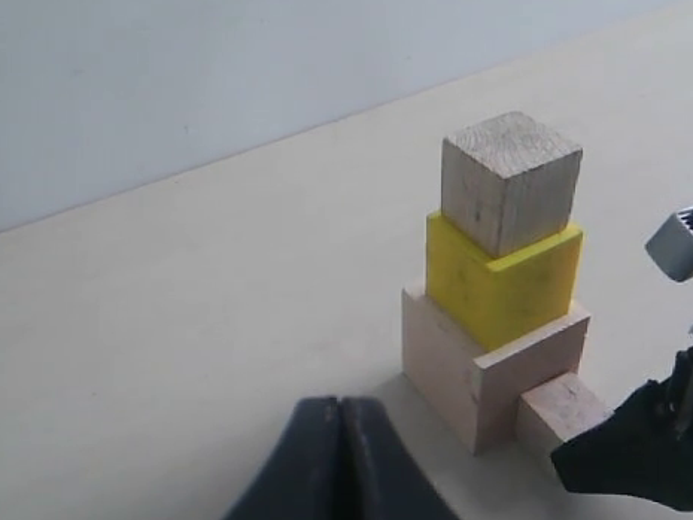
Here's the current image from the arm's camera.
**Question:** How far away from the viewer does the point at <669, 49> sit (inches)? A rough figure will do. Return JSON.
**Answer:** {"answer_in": 31}

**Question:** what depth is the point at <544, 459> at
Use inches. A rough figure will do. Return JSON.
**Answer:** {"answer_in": 16}

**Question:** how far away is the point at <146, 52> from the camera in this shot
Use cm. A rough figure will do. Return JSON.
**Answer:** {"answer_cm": 56}

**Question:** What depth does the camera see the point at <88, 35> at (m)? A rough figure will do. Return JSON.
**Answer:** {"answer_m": 0.53}

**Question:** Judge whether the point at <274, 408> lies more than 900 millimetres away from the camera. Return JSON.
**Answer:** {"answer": false}

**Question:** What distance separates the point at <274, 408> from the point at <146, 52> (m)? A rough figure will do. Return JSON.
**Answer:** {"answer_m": 0.30}

